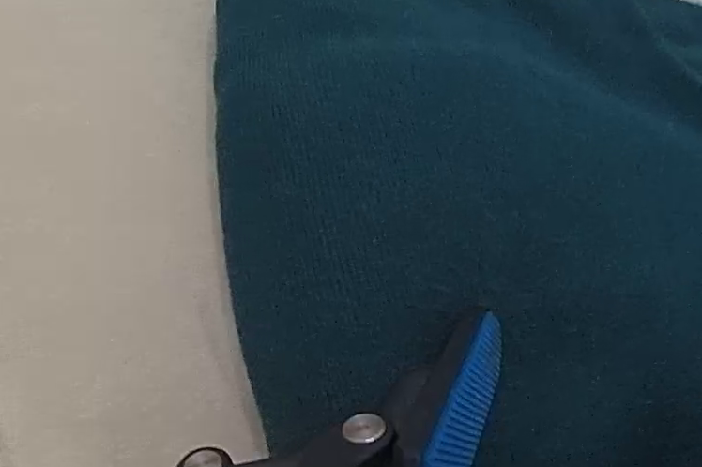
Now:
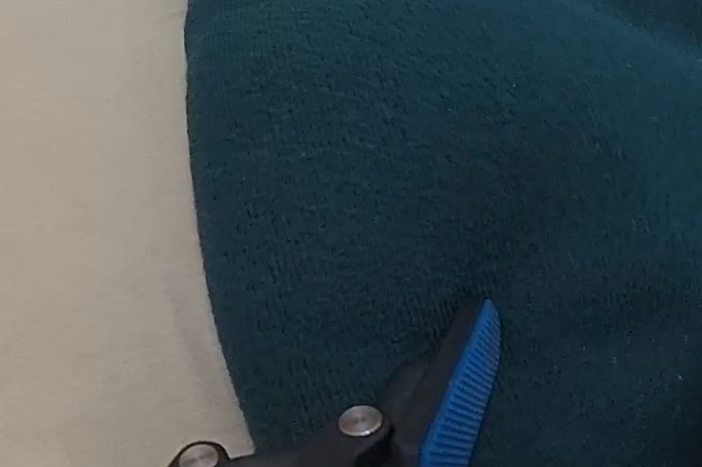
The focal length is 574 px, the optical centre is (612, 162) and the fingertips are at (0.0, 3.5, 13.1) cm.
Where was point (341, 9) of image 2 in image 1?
[352, 66]
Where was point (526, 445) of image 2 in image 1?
[520, 454]
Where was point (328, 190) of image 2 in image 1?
[339, 220]
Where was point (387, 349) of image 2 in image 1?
[389, 359]
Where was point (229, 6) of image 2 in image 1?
[252, 55]
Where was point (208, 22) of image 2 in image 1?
[234, 70]
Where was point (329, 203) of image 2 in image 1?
[341, 230]
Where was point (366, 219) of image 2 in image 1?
[373, 245]
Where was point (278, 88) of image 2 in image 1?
[300, 137]
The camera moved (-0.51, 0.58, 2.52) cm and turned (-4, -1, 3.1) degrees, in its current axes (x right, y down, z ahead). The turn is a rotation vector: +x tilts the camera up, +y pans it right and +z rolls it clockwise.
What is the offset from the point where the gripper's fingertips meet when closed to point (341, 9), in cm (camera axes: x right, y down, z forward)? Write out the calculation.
Same point in image 1: (352, 66)
Lens distortion: too large to triangulate
Depth by eye ≈ 14.9 cm
Right of the camera ≈ -7.9 cm
Down from the camera ≈ -4.4 cm
From the fingertips = (right, down, depth) - fingertips = (-7.9, -4.4, 14.9) - (0.0, 3.5, 13.1) = (-7.9, -7.9, 1.8) cm
Between the fingers? no
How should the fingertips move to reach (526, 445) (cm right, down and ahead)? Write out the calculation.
Same point in image 1: (520, 454)
Lens distortion: too large to triangulate
Depth by eye ≈ 11.3 cm
Right of the camera ≈ -1.9 cm
Down from the camera ≈ 6.2 cm
From the fingertips = (right, down, depth) - fingertips = (-1.9, 6.2, 11.3) - (0.0, 3.5, 13.1) = (-1.9, 2.7, -1.8) cm
Between the fingers? no
